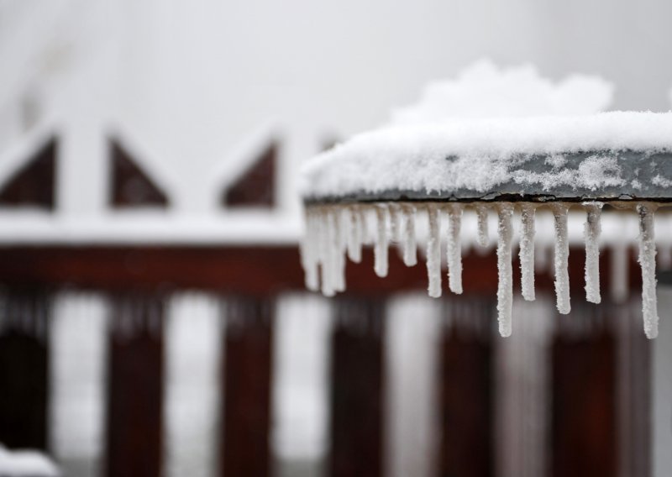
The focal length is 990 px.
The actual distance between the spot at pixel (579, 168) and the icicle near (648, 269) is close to 3.8 inches.
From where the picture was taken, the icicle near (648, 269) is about 28.5 inches away.
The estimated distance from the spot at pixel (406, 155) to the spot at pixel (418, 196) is 1.3 inches.
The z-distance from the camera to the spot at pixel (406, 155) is 29.5 inches.
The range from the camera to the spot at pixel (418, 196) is 29.2 inches.
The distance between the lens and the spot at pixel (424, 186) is 29.0 inches.
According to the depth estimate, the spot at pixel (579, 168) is 27.5 inches from the camera.
